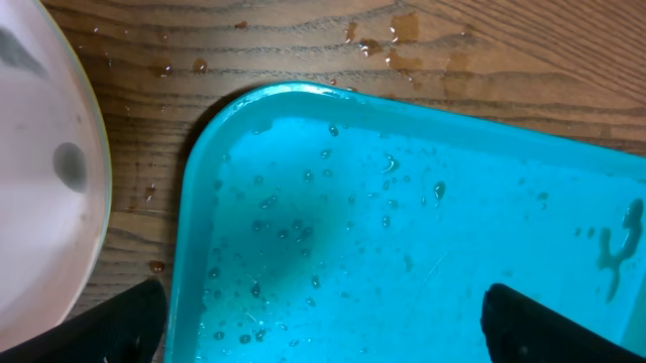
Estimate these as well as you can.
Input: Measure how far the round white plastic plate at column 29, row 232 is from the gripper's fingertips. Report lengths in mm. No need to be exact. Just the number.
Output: 115
